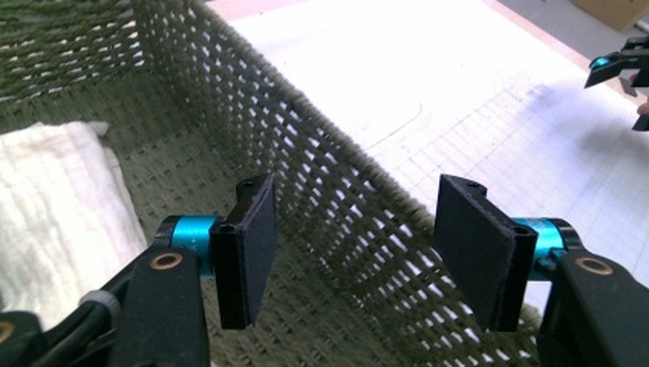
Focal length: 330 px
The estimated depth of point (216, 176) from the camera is 0.257m.
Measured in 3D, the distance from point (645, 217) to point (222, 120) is 0.446m.
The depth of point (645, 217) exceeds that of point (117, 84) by 0.072m.
